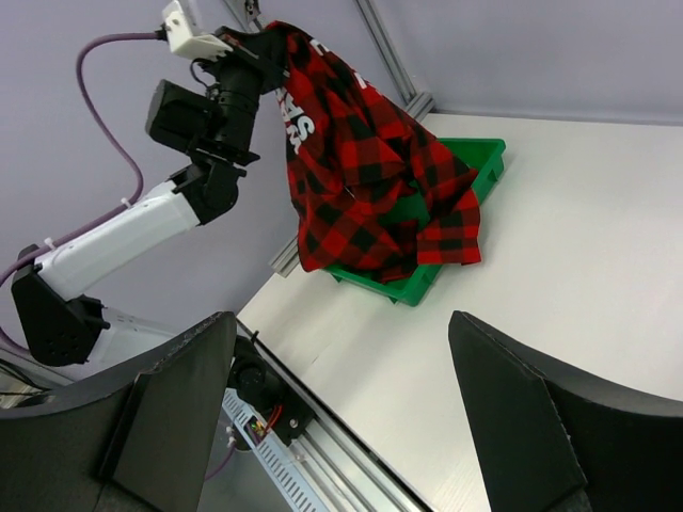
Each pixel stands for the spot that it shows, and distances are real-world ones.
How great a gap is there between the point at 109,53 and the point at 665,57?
87.9 centimetres

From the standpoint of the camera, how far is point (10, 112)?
62.8 cm

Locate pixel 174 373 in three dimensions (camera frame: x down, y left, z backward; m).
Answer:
(0.026, 0.040, -0.097)

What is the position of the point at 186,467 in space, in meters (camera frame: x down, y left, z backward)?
(0.051, 0.040, -0.103)

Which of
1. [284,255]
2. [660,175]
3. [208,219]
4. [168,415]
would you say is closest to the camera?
[168,415]

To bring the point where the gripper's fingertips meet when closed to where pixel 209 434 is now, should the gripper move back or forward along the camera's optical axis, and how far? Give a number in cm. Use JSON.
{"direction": "back", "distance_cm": 2.8}

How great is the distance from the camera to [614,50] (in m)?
0.679

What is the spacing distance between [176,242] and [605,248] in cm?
77.2

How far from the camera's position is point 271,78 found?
0.530 metres

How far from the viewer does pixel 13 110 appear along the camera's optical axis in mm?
630

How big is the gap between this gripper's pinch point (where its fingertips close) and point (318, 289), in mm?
732

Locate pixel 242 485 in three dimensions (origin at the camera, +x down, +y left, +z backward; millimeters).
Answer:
(368, 168, -677)

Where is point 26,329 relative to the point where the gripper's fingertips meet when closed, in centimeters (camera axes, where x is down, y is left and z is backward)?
(5.7, 35.5, -31.2)

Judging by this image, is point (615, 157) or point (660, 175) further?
point (615, 157)

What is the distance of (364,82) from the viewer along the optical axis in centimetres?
60.8

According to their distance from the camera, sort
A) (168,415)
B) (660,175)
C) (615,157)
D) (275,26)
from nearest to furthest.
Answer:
(168,415)
(275,26)
(660,175)
(615,157)

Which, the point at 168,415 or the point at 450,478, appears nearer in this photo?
the point at 168,415

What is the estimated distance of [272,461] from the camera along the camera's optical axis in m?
0.677

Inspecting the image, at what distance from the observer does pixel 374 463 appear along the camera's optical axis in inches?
23.29

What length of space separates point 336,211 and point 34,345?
0.432 m

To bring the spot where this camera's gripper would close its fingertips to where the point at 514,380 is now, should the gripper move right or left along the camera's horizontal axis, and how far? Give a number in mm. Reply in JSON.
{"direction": "right", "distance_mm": 39}

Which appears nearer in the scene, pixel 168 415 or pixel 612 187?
pixel 168 415

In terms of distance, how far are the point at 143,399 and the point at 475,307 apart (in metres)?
0.631

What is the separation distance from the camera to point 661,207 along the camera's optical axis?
607 mm

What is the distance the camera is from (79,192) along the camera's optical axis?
71.8cm

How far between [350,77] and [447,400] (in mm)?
480

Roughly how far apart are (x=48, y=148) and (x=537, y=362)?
2.646ft
